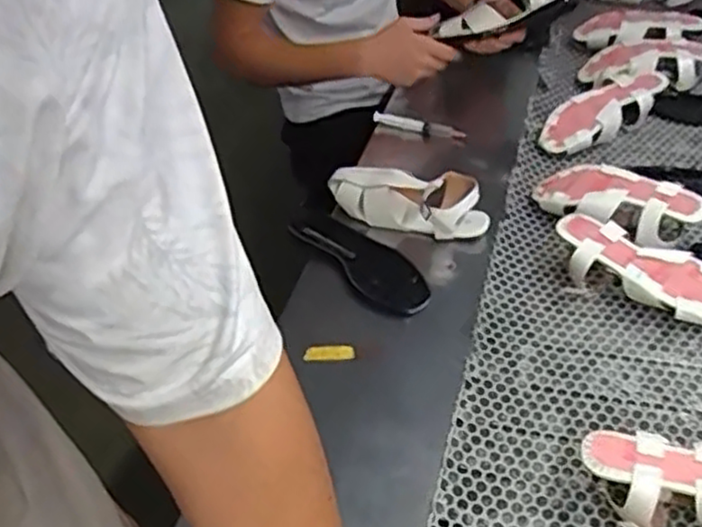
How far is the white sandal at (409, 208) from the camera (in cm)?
103.3
